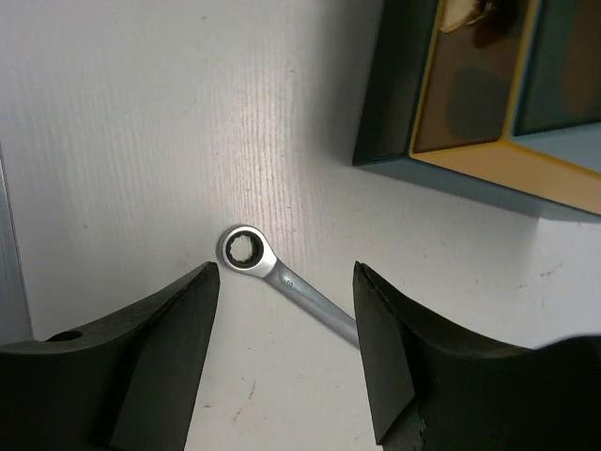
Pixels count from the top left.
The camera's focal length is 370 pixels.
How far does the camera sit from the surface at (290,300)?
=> 298mm
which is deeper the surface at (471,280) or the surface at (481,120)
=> The surface at (471,280)
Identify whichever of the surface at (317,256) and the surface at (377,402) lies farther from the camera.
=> The surface at (317,256)
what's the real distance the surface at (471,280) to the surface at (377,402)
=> 294mm
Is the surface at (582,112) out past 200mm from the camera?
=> No
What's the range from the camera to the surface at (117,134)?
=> 248mm
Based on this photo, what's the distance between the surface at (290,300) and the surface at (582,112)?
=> 223mm
